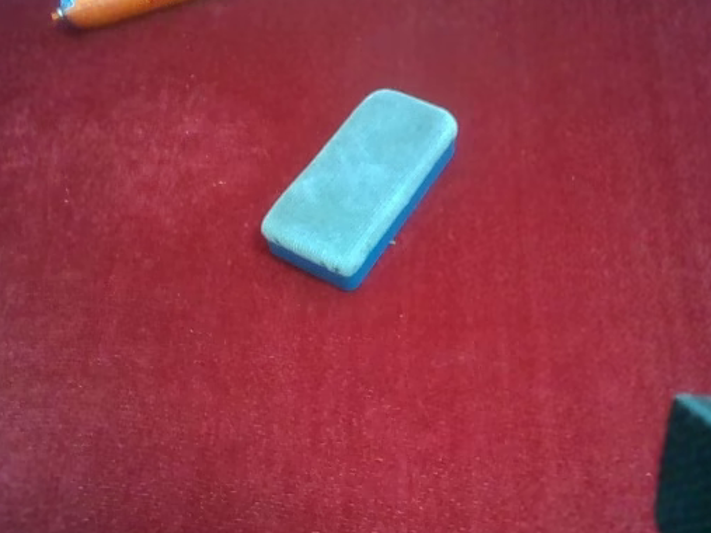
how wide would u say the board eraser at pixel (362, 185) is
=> 2.2 in
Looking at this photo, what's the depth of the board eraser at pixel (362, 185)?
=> 17.0 in
